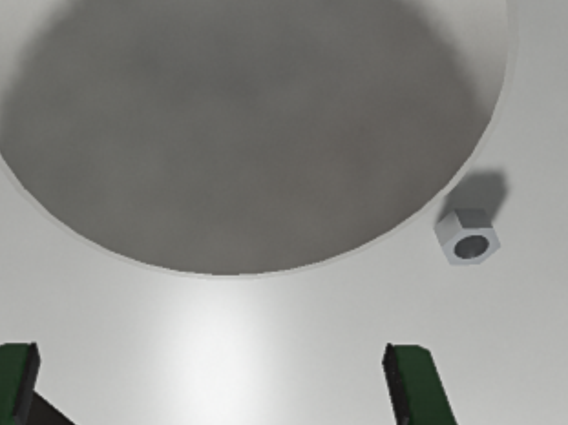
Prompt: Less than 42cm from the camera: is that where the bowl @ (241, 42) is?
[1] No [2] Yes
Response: [2] Yes

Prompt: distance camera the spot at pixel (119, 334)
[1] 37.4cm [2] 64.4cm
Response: [1] 37.4cm

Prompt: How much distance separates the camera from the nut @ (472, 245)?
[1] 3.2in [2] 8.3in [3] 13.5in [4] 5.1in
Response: [3] 13.5in

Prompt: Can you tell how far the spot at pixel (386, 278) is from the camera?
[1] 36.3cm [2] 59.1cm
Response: [1] 36.3cm

